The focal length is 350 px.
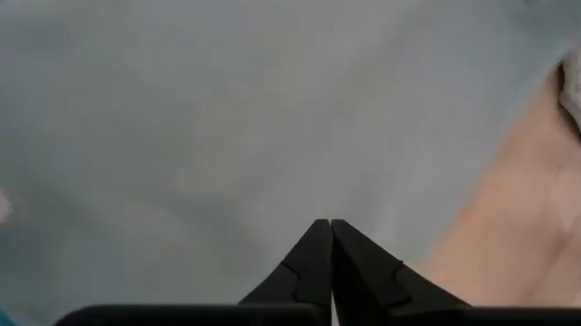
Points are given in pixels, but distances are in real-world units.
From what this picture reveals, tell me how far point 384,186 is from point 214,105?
0.283ft

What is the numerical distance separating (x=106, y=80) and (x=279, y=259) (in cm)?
8.7

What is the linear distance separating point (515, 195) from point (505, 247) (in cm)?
3.4

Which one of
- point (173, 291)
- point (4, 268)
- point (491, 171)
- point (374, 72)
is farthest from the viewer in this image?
point (491, 171)

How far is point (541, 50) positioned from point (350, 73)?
0.527 feet

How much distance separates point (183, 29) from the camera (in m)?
0.122

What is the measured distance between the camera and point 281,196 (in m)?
0.139

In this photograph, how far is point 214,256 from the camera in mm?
126

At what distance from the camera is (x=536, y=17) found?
22.5 cm

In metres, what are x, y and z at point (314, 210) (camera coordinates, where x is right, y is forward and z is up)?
(0.010, 0.146, -0.020)

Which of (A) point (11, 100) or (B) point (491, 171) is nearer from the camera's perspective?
(A) point (11, 100)

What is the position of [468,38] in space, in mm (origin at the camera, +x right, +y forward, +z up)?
(98, 193, 69)

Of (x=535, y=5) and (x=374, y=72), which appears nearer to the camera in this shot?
(x=374, y=72)

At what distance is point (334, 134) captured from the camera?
5.95 inches

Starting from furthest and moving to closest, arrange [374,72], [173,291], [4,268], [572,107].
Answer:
[572,107] > [374,72] > [173,291] > [4,268]

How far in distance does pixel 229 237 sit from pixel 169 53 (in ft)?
0.219

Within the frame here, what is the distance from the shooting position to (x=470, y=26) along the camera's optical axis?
0.637 ft

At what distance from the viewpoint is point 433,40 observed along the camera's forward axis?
0.591 feet

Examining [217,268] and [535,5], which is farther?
[535,5]

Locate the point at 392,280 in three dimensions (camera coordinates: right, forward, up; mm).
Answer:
(19, 66, -23)

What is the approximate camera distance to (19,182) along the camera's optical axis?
100 mm

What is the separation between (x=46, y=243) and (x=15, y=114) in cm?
3.8

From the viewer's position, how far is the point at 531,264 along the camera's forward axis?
0.742ft
